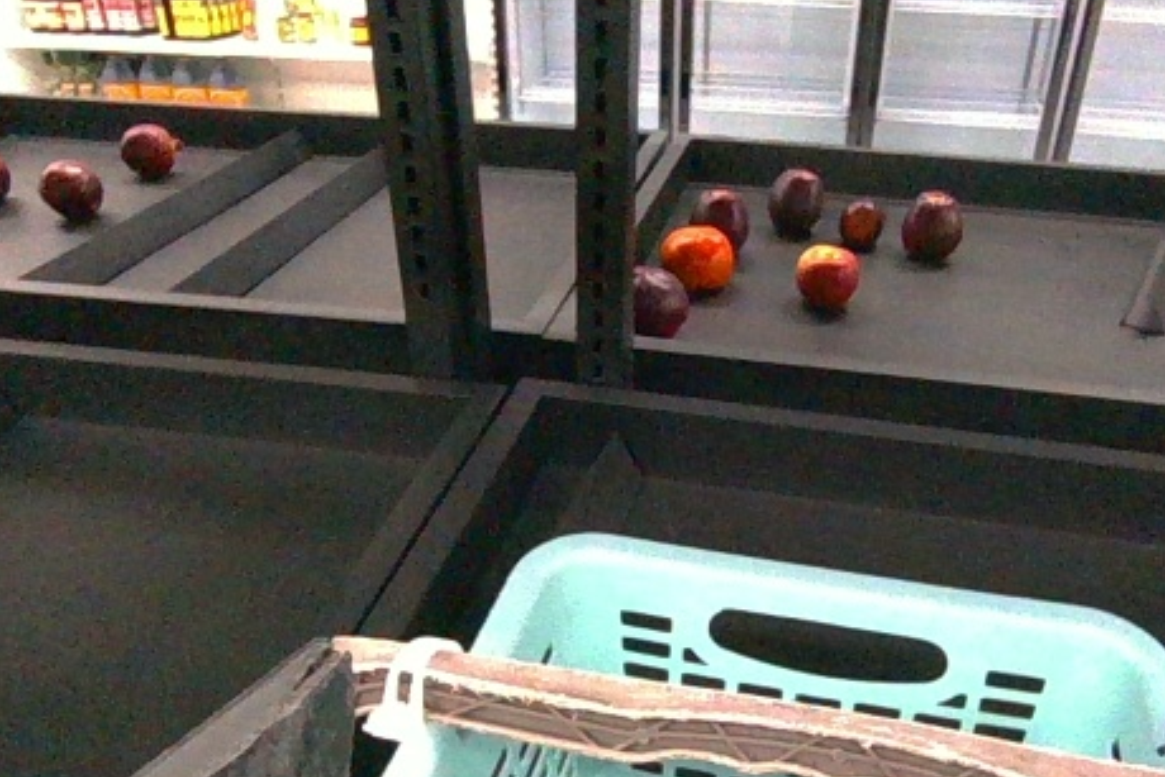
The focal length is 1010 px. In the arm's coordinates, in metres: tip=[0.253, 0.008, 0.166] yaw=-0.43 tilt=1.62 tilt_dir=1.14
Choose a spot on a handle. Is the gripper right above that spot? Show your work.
Handle: at (793, 730)
Going straight down, the gripper lands: below the image
Offset right in the image ≈ 0.023 m
Offset up in the image ≈ 0.099 m
Image right, in the arm's axes = (cos(yaw), sin(yaw)) = (cos(-0.43), sin(-0.43)) = (0.909, -0.417)
Image up, in the arm's axes = (-sin(yaw), cos(yaw)) = (0.417, 0.909)
Move = offset right × image right + offset up × image up = 0.023 × (0.909, -0.417) + 0.099 × (0.417, 0.909) = (0.062, 0.080) m
Goal = tip + move = (0.253, 0.008) + (0.062, 0.080) = (0.315, 0.088) m
Distance to move = √(0.062² + 0.080²) = 0.101 m
Lined up (within 0.02 m)? 0.101 ≥ 0.02, so no
